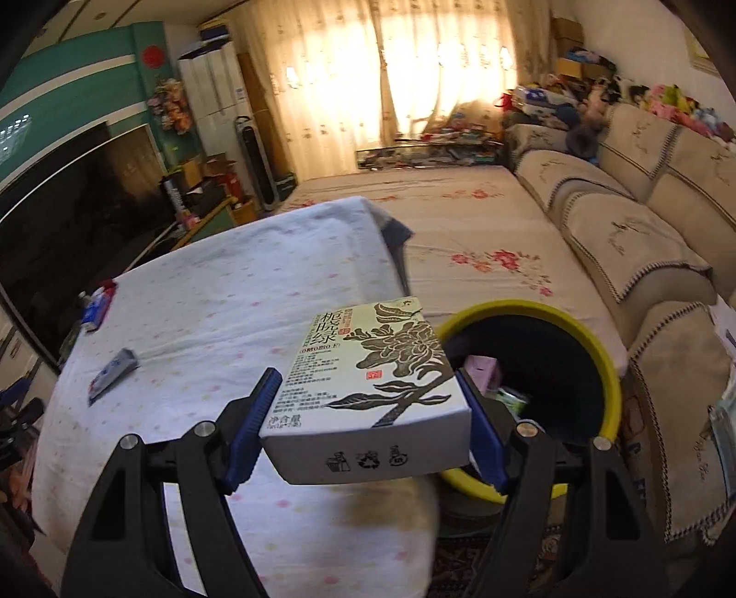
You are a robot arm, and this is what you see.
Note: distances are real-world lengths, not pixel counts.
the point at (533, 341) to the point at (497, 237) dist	42 inches
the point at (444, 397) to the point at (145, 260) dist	77 inches
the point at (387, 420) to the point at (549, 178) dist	64 inches
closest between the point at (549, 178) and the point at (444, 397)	the point at (444, 397)
